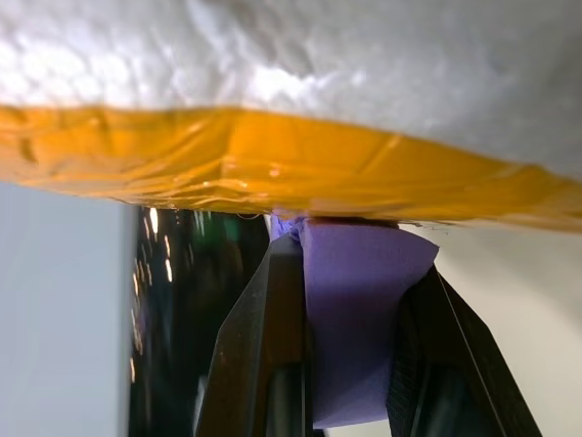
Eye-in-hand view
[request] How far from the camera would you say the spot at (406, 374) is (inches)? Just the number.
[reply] 2.6
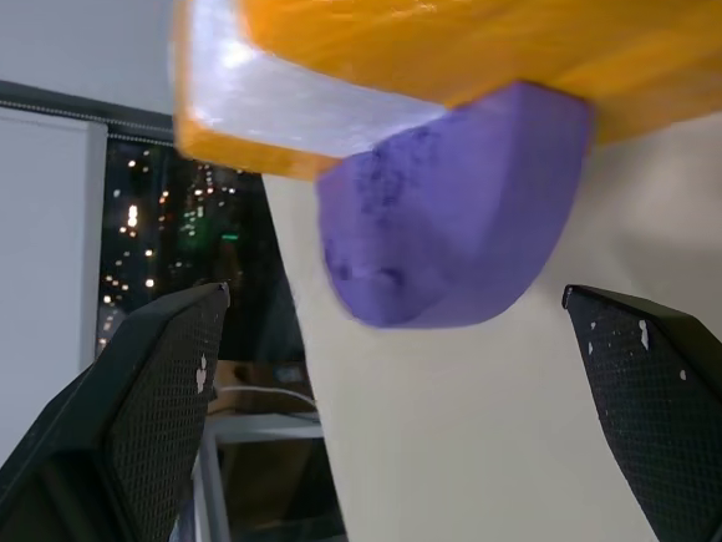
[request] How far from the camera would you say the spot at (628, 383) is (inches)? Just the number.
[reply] 3.2
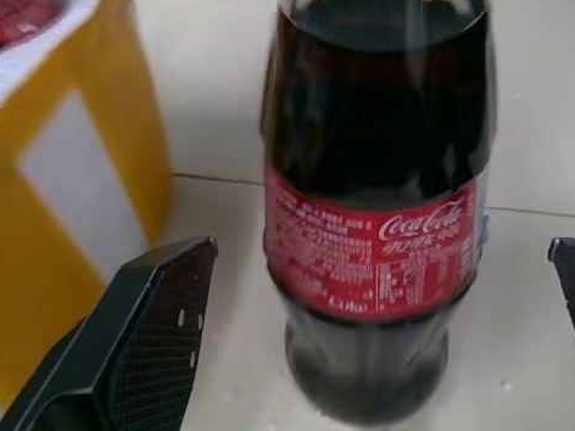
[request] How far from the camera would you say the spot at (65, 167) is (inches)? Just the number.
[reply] 5.9
